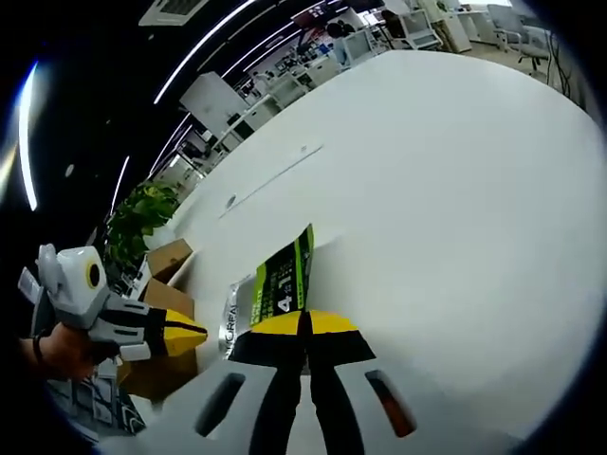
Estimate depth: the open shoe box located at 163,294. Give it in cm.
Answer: 24.4 cm.
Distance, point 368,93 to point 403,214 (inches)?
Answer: 14.0 in.
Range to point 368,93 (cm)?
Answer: 36.5 cm.
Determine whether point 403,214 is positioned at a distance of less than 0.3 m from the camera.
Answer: Yep.
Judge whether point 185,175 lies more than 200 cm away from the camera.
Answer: Yep.
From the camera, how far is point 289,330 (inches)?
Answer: 3.3 in.
